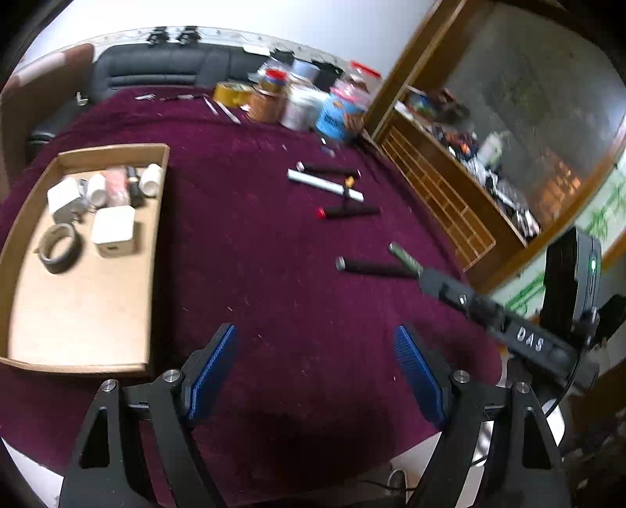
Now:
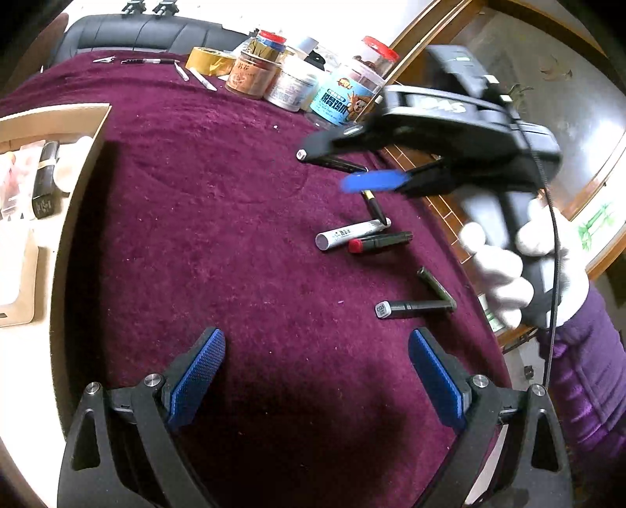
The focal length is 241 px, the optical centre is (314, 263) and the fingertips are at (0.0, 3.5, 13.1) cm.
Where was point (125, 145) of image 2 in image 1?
[178, 170]
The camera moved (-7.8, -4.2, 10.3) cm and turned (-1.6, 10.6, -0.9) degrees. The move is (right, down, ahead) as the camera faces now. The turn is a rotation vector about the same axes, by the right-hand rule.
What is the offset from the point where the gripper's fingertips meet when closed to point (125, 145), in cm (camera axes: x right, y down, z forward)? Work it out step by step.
Match in image 1: (178, 170)
Lens distortion: too large to triangulate
Depth by eye ≈ 14.3 cm
Right of the camera ≈ -16.7 cm
Down from the camera ≈ -10.5 cm
From the fingertips = (right, down, depth) - fingertips = (-16.7, -10.5, 14.3) - (0.0, 3.5, 13.1) = (-16.7, -14.0, 1.2) cm
Between the fingers? no
